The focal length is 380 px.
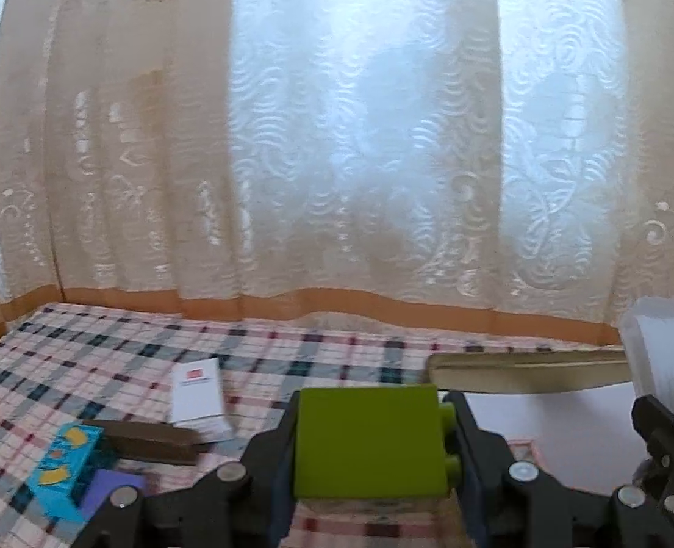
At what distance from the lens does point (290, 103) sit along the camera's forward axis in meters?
0.340

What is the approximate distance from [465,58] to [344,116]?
13.9 cm

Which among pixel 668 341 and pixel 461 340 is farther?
pixel 461 340

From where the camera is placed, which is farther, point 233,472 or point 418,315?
point 418,315

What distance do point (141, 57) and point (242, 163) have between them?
7.76 inches

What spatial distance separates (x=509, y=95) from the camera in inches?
12.06

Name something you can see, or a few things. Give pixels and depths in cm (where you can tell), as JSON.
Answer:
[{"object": "turquoise patterned block", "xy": [68, 467]}, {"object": "green block", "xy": [370, 443], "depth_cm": 8.5}, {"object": "white box", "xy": [199, 400], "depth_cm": 25.3}, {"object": "brown bar", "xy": [150, 443], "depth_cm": 21.0}]

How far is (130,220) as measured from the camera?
1.336ft

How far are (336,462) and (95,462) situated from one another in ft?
0.682

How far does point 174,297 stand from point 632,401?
0.520 metres

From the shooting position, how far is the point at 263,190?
14.44 inches

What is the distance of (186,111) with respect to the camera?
337mm

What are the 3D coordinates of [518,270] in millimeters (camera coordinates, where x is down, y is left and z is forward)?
(-6, -194, 367)

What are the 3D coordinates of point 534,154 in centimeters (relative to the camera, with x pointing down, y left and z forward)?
(-12.3, -19.1, 31.9)

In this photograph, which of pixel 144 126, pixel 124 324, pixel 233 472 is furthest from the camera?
pixel 124 324

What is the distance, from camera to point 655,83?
0.256 m

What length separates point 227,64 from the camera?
313 mm

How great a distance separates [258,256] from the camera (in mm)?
395
